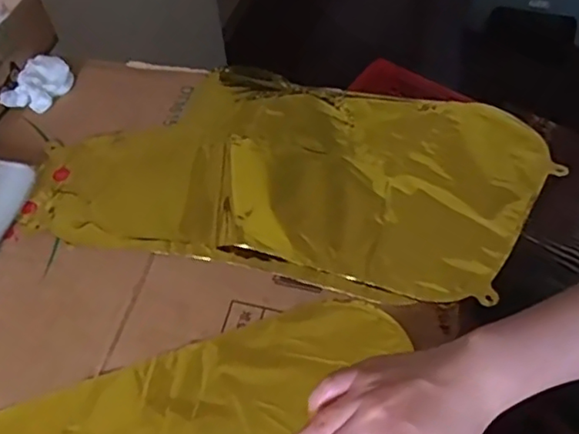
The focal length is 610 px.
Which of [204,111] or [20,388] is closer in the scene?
[20,388]

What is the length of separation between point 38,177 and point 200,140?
0.492 feet

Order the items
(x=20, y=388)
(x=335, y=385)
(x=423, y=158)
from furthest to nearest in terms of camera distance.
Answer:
(x=423, y=158) > (x=20, y=388) > (x=335, y=385)

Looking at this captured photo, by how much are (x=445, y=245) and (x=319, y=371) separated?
14.4 centimetres

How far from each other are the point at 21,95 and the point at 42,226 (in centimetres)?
16.2

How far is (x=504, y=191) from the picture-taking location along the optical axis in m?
0.525

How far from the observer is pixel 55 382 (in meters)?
0.446

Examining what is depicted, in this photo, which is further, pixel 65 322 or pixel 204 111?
pixel 204 111

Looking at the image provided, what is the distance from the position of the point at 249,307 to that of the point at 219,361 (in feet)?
0.153

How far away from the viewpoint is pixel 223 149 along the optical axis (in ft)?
1.815

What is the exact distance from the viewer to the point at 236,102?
59.0 centimetres

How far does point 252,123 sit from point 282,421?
0.273 m

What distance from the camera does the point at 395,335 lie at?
456 mm

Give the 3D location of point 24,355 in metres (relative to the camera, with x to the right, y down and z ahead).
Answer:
(-0.197, 0.102, 0.463)

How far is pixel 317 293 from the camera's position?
47.4 cm

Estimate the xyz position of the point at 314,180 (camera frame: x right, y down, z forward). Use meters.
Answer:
(0.022, -0.032, 0.531)

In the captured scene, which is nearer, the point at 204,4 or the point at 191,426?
the point at 191,426

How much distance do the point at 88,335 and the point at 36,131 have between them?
0.768 ft

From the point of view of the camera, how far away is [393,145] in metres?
0.554

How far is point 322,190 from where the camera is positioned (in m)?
0.526

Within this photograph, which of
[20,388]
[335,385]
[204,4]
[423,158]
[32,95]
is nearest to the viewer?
[335,385]

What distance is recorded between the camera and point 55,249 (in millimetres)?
508

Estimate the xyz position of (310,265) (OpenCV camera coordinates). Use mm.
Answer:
(17, 38, 489)
